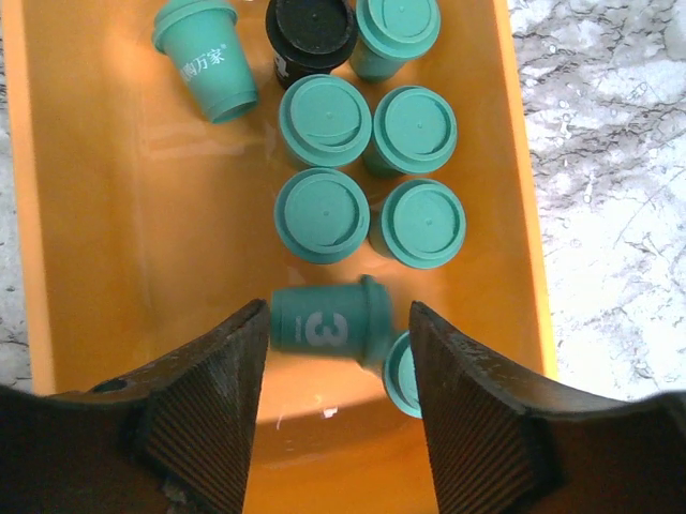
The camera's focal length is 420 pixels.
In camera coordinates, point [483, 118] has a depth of 163 mm.
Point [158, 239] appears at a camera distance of 180 mm.
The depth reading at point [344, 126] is 159 mm.
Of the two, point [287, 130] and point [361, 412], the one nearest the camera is point [287, 130].
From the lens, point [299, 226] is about 152 mm away.
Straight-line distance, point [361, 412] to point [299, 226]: 97 mm.
